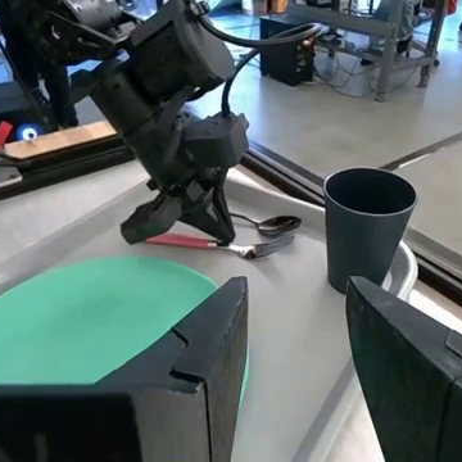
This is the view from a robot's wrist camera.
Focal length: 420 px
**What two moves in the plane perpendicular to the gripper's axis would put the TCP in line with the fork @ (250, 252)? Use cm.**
You'd move 3 centimeters to the left and 13 centimeters down.

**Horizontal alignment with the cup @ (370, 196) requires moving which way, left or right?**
Right.

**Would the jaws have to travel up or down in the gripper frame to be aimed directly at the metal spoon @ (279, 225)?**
You'd move down.

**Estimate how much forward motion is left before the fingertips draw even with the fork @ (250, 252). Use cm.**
32 centimeters.

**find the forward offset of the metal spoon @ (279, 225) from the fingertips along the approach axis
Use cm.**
36 centimeters.

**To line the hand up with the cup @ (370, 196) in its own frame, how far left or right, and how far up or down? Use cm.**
The in-plane displacement from the gripper axis to the cup @ (370, 196) amounts to 9 centimeters to the right and 6 centimeters down.

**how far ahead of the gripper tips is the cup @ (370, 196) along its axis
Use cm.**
29 centimeters.

